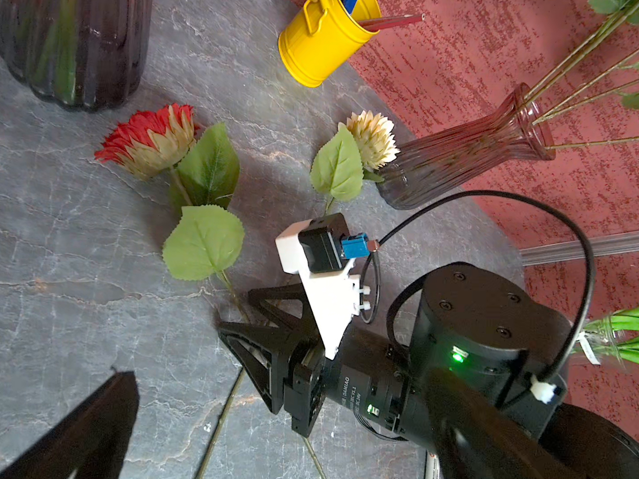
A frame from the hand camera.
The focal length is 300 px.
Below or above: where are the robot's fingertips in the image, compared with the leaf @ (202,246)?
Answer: Below.
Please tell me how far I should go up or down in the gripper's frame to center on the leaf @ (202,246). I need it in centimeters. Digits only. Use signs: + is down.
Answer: 4.9
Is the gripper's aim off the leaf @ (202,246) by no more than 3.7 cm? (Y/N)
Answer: N.
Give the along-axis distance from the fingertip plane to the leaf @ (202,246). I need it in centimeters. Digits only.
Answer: 15.2
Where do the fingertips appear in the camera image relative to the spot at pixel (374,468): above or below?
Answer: Above.
